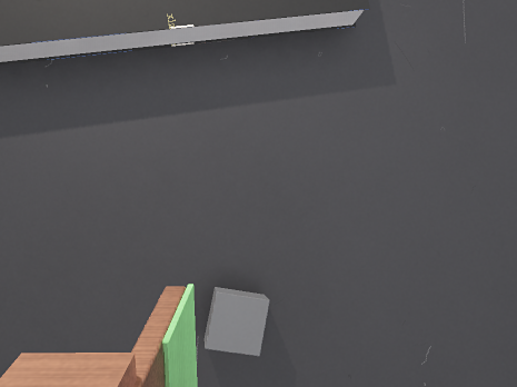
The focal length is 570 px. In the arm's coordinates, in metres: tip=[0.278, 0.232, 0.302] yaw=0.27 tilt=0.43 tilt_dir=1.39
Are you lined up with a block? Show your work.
Block: pixel (236, 321)
Going straight down, the gripper lands at: (253, 264)
Error right in the image ≈ -0.012 m
Error up in the image ≈ -0.028 m
Image right, in the arm's axes = (cos(yaw), sin(yaw)) = (cos(0.27), sin(0.27)) = (0.964, 0.267)
Image up, in the arm's axes = (-sin(yaw), cos(yaw)) = (-0.267, 0.964)
Move = error right × image right + error up × image up = -0.012 × (0.964, 0.267) + (-0.028) × (-0.267, 0.964) = (-0.004, -0.030) m
Goal = tip + move = (0.278, 0.232) + (-0.004, -0.030) = (0.274, 0.202) m
Length of the move = √((-0.004)² + (-0.030)²) = 0.030 m
Lined up (within 0.02 m)? 0.030 ≥ 0.02, so no
